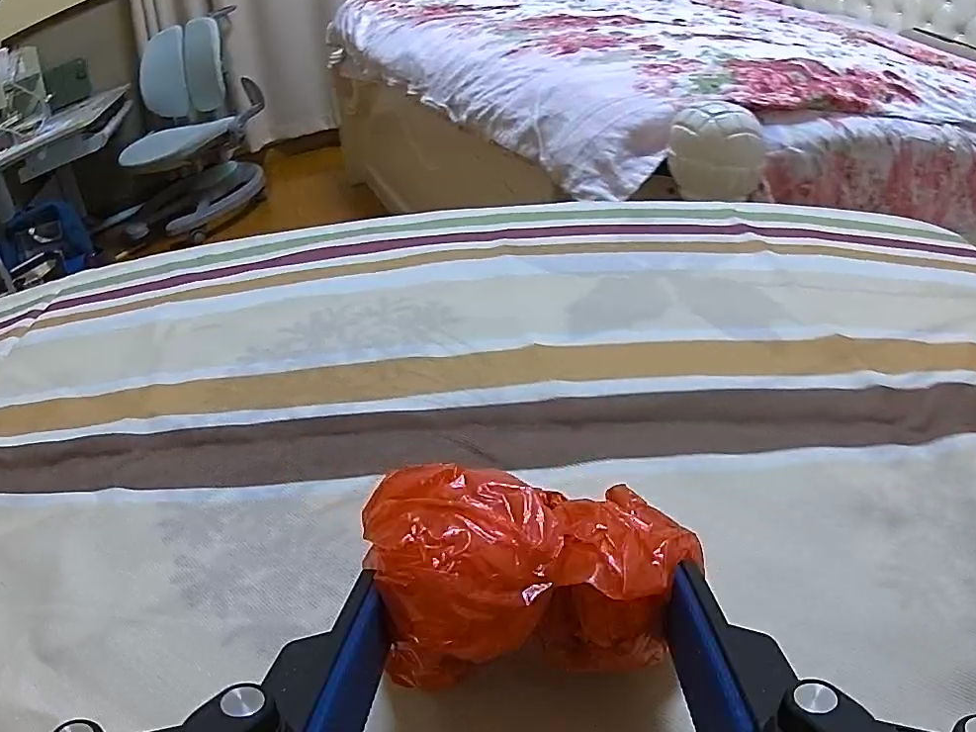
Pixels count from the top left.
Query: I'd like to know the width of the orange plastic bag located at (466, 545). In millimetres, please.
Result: 31 mm
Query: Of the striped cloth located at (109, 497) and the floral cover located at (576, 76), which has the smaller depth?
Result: the striped cloth
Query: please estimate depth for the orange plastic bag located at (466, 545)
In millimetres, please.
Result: 102 mm
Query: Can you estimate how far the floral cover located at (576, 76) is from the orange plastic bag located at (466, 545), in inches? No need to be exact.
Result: 25 in
